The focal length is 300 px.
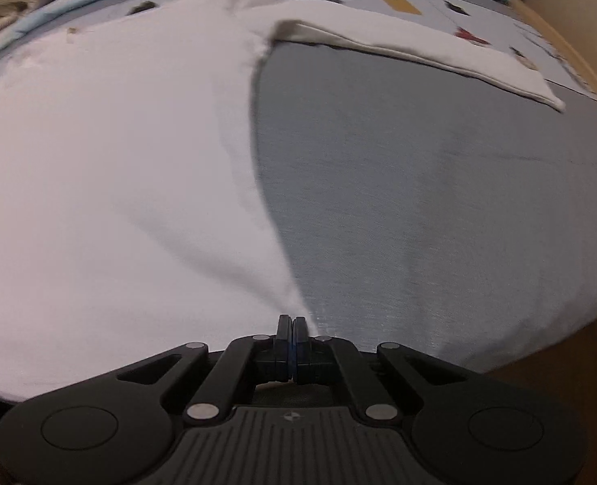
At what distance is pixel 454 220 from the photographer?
0.21 m

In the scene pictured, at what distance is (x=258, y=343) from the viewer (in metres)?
0.10

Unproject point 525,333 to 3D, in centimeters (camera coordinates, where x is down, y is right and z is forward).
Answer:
(6.8, 17.8, 18.0)

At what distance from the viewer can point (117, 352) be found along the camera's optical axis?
15.4 cm

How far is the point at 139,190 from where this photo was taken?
0.658 feet

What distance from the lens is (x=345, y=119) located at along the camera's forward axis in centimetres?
24.6

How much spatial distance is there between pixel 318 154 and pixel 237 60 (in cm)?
15.8

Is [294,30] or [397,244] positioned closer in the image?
[397,244]

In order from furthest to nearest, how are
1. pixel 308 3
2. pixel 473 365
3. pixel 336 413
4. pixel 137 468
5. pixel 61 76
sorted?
pixel 308 3, pixel 61 76, pixel 473 365, pixel 336 413, pixel 137 468

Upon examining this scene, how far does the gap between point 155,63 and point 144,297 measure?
0.27 meters

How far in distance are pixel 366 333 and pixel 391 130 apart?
174 millimetres

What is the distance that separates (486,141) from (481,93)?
0.320ft

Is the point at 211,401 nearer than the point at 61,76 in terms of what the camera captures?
Yes

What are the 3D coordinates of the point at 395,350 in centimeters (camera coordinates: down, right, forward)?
(3.4, 3.1, 8.8)

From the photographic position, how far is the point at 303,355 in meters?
0.10

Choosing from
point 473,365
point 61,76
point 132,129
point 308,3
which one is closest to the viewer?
point 473,365

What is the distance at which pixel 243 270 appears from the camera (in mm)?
182

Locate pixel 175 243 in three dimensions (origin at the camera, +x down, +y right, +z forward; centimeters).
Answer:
(0.0, -8.0, 18.6)

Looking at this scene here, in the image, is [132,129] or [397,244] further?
[132,129]

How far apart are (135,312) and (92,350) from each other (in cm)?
4.2

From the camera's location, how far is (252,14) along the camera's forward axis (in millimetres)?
331

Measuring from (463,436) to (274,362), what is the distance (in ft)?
0.20

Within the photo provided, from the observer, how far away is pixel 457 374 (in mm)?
67
